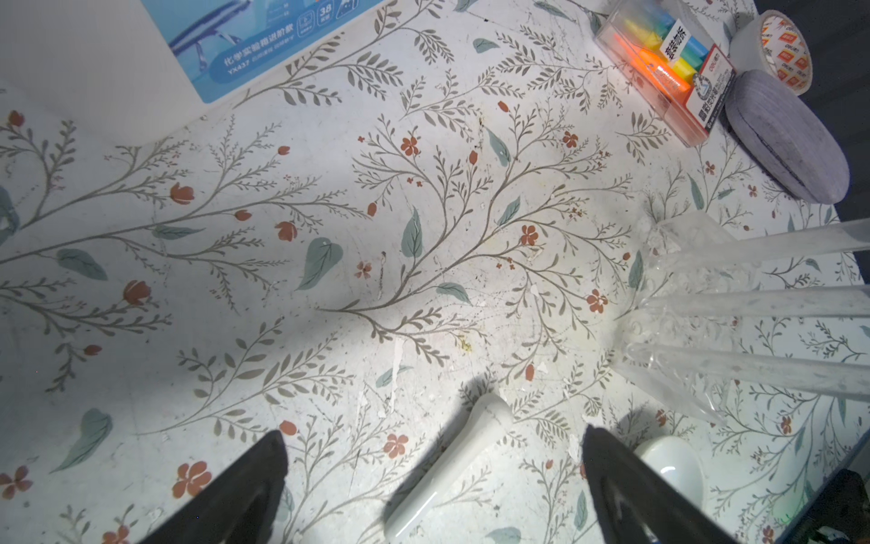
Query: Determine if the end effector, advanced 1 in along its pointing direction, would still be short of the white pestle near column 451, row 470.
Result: Yes
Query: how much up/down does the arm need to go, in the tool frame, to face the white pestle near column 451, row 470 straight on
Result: Down 3.6 in
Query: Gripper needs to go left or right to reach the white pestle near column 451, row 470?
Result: Right
